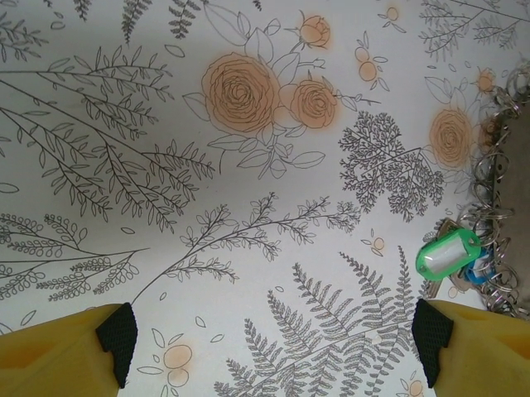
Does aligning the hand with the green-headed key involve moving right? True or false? true
